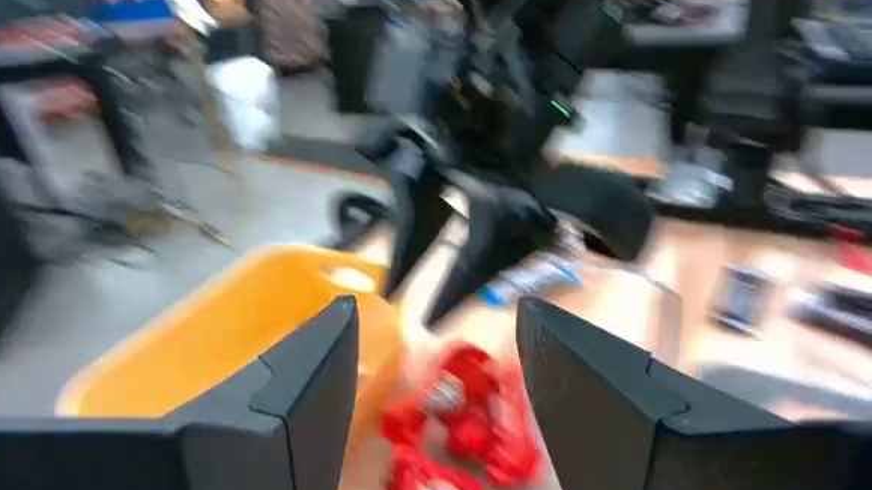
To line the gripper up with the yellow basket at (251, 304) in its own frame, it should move 0.127 m left and 0.134 m down.
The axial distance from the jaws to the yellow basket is 0.253 m.
